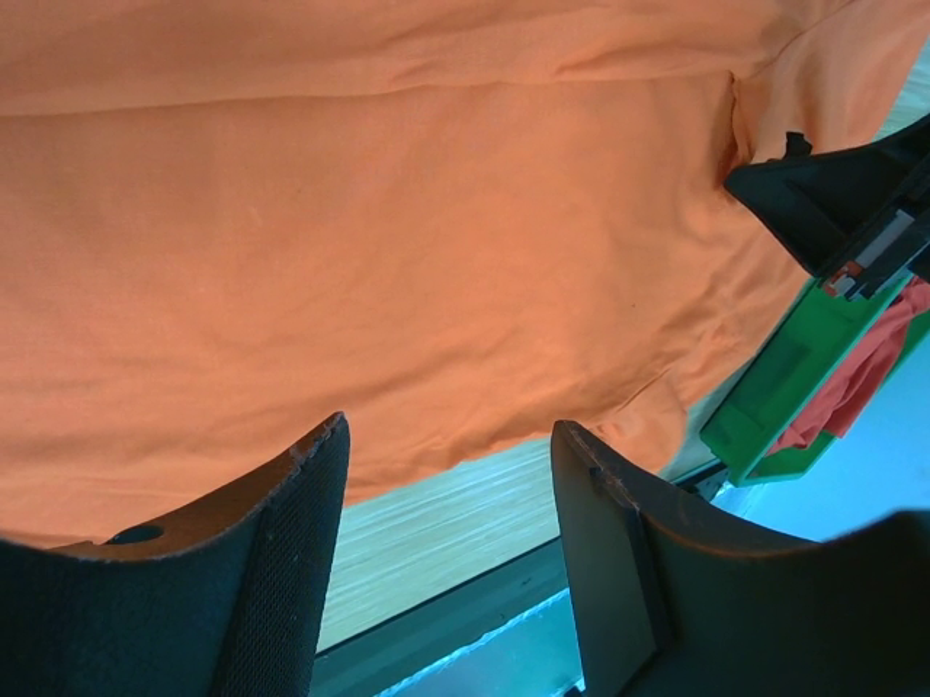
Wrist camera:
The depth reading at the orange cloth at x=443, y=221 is 244 mm.
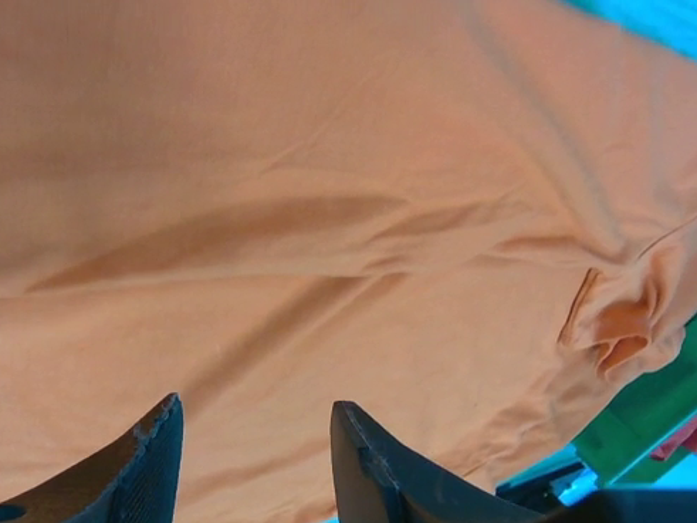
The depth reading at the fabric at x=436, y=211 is 234 mm.
